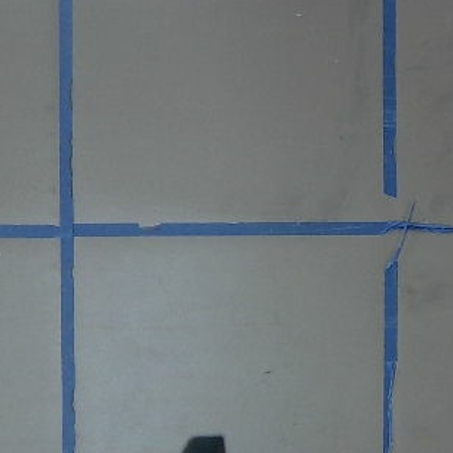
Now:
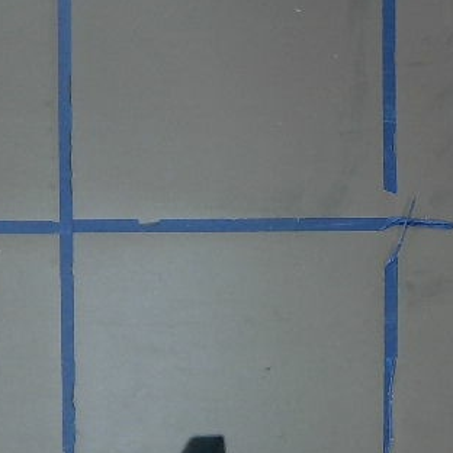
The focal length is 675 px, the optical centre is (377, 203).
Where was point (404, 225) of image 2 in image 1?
[404, 229]
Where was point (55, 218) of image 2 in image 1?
[56, 222]
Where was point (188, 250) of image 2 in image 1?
[188, 254]
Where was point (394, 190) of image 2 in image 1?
[394, 194]
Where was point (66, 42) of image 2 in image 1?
[67, 46]
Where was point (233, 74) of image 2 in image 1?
[233, 78]
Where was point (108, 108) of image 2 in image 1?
[109, 111]
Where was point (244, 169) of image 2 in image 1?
[245, 172]
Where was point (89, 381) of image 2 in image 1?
[89, 384]
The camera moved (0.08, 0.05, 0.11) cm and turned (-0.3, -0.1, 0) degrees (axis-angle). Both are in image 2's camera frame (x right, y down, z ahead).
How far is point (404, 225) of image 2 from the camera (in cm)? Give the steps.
In image 1: (404, 229)
Lens distortion: small
Without the rotation = (404, 229) rotated by (0.3, 0.1, 0) degrees = (405, 225)
Parallax in x = 405 - 404 = 1 px, too small to triangulate
Estimated depth ≈ 51.3 cm
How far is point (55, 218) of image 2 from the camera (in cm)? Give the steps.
In image 1: (56, 222)
Lens distortion: small
Without the rotation = (56, 222) rotated by (0.3, 0.1, 0) degrees = (57, 218)
Parallax in x = 57 - 55 = 2 px, too small to triangulate
Estimated depth ≈ 51.3 cm
